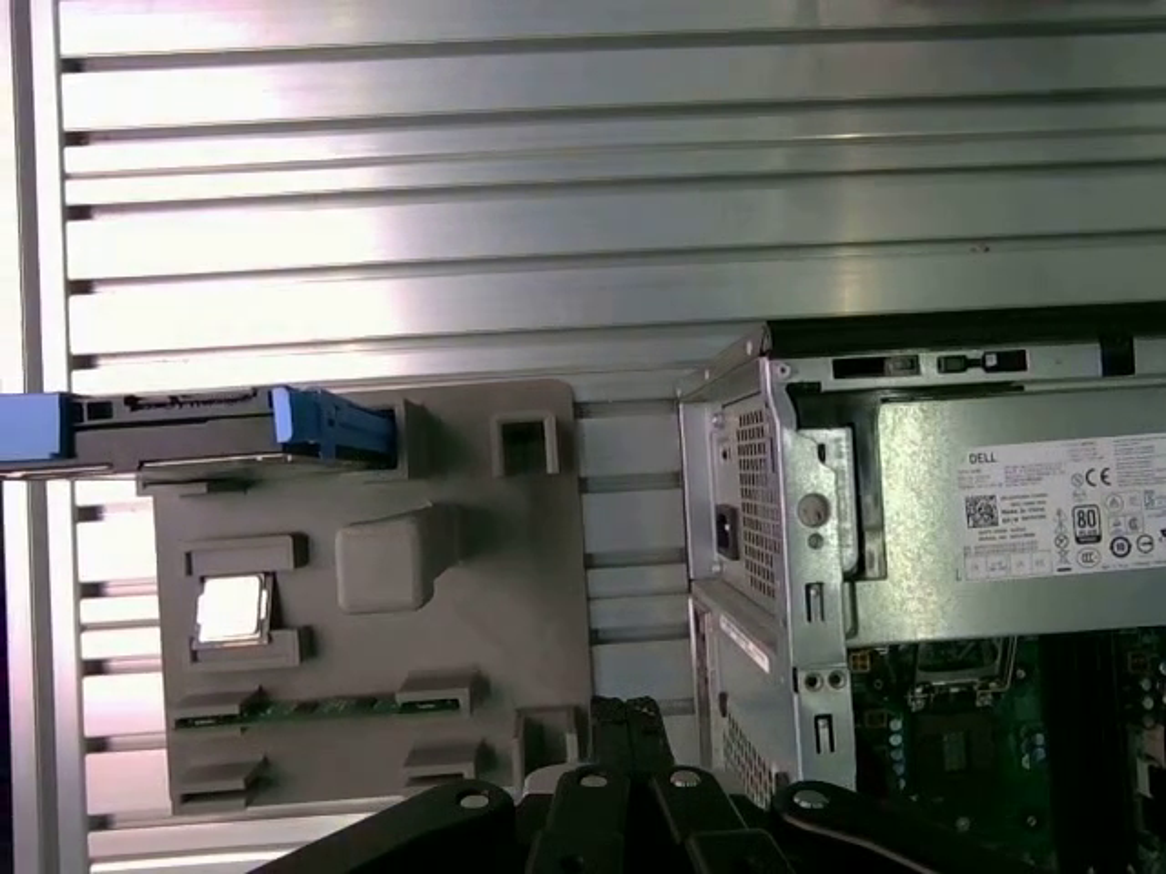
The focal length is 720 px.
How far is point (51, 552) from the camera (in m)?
0.371
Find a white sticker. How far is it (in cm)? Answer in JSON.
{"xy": [1066, 505], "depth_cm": 22.6}
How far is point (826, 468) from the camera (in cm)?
21.0
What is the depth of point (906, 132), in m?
0.391
